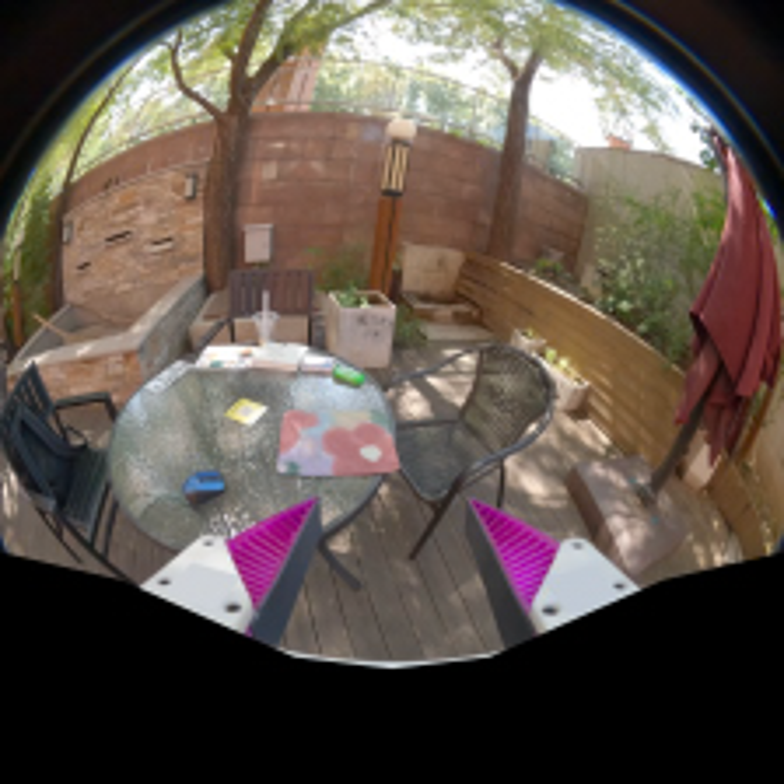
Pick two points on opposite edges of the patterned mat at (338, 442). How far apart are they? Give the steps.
Actual span ~ 25.3 cm
Edges: (281, 442), (393, 442)
Span in pixels = 393 - 281 = 112 px
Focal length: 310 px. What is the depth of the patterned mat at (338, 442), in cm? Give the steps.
Depth = focal length * actual span / span in pixels = 310 * 25.3 / 112 = 70.0 cm
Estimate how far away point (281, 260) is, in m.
3.31
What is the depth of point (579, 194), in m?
3.70
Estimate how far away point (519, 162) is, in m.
2.69
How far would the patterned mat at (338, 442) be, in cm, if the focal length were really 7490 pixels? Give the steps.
Depth = focal length * actual span / span in pixels = 7490 * 25.3 / 112 = 1691.9 cm
